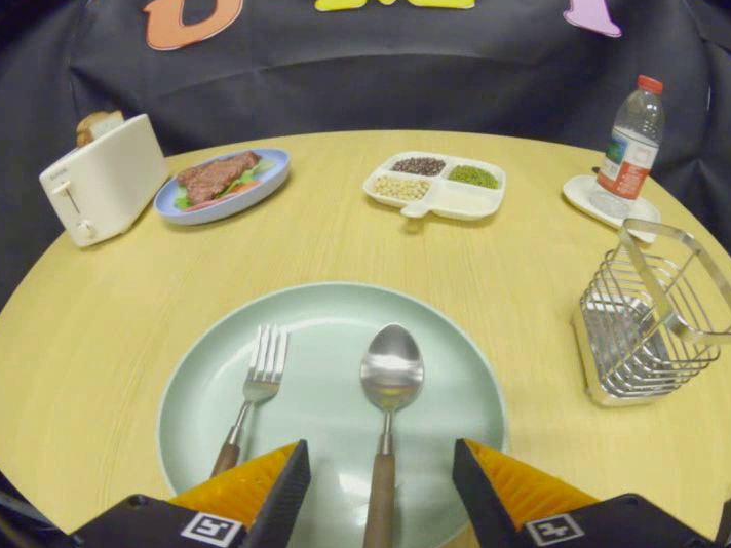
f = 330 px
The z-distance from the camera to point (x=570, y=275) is 0.265 m.
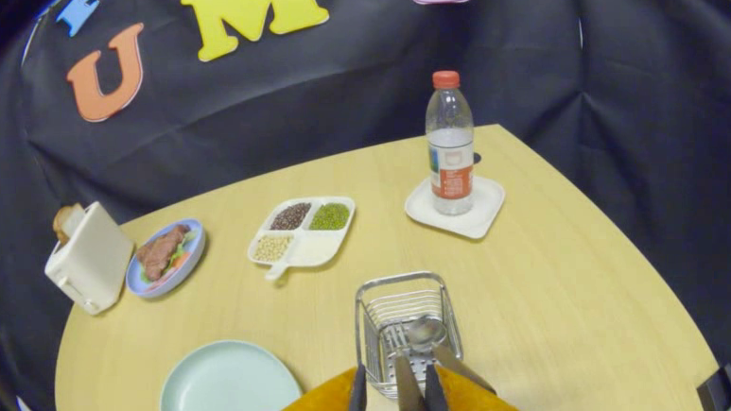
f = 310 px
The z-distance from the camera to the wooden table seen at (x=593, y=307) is 0.250 m.
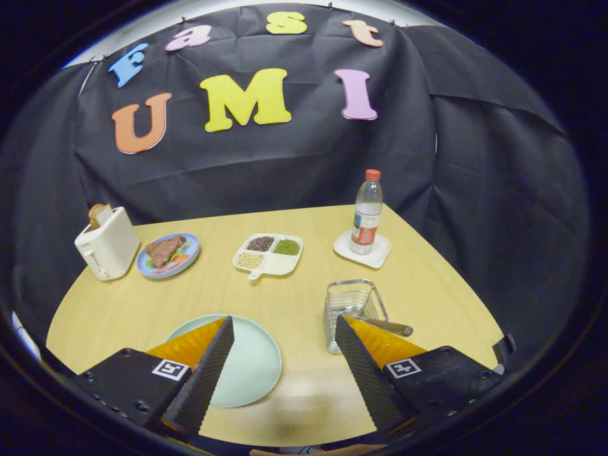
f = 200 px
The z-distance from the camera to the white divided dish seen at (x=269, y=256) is 0.483 m.
